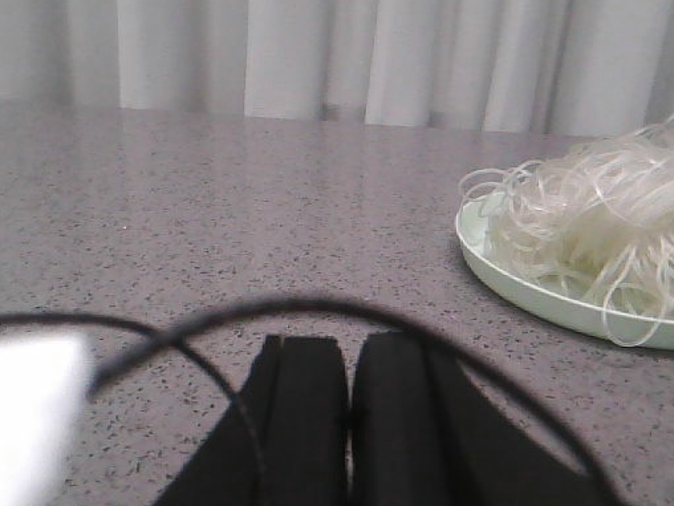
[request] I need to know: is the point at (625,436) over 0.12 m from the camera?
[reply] Yes.
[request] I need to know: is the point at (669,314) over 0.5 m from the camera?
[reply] No.
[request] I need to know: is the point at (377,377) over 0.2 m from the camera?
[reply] No.
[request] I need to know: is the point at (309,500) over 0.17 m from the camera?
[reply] No.
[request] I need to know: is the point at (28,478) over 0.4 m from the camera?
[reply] No.
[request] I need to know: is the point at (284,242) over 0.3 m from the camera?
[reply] Yes.
